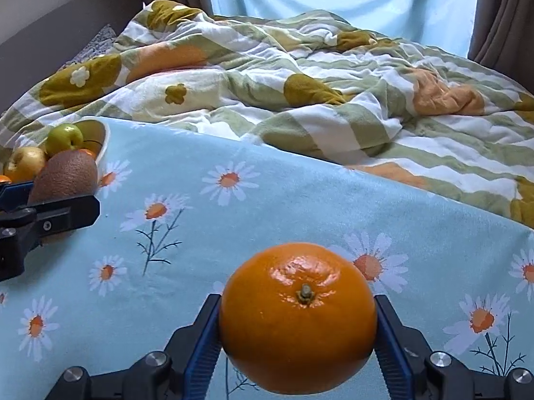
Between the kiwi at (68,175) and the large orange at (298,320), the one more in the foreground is the large orange.
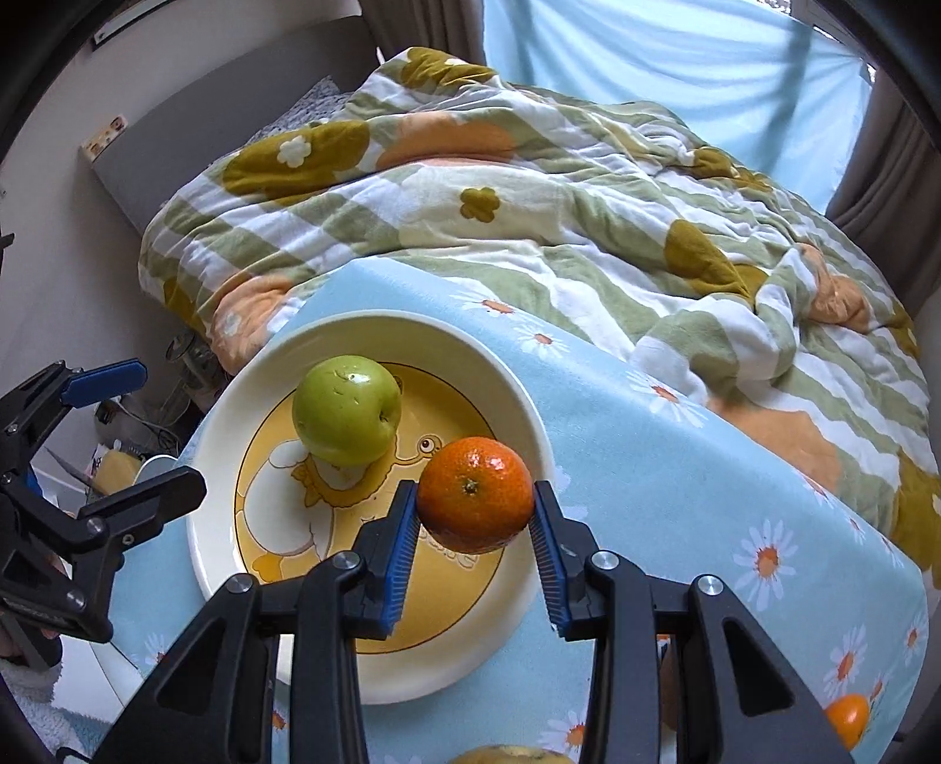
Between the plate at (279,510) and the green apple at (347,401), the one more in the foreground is the green apple.
